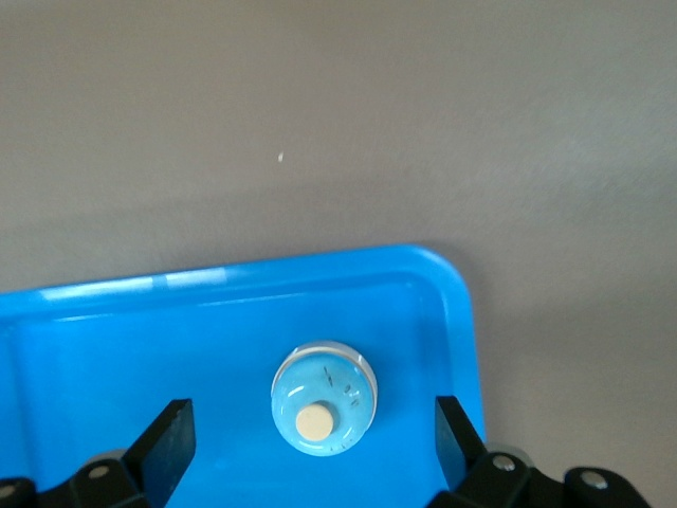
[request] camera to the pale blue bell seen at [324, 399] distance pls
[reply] 8.6 in
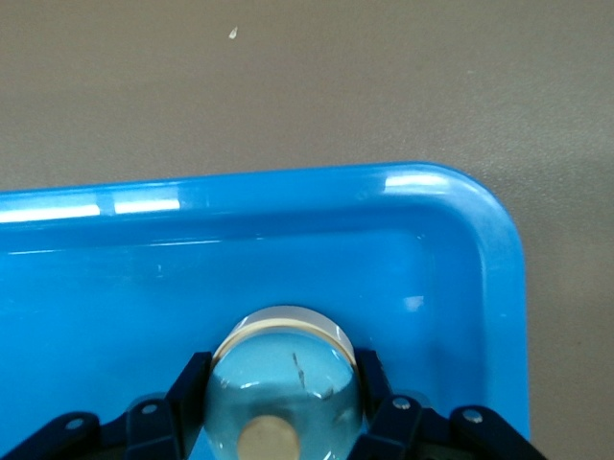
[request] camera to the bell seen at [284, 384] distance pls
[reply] 4.7 in
